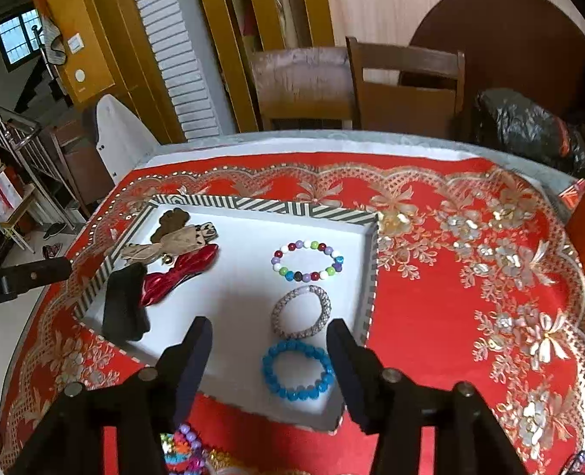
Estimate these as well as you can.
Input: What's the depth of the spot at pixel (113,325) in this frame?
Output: Roughly 23 cm.
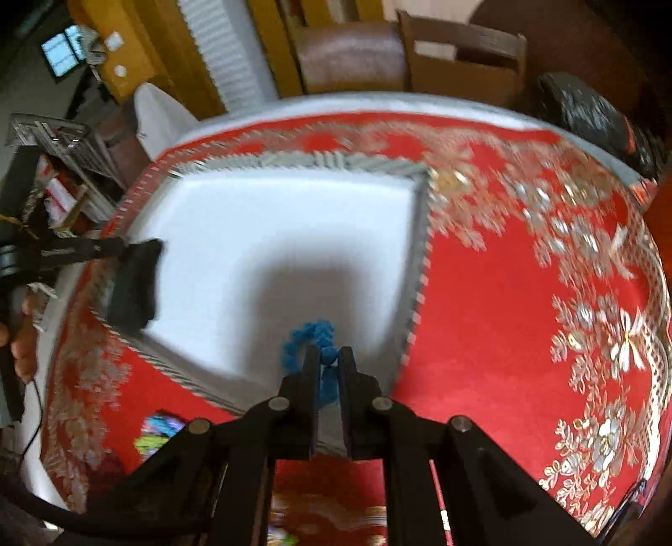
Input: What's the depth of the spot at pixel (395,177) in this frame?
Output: Roughly 22 cm.
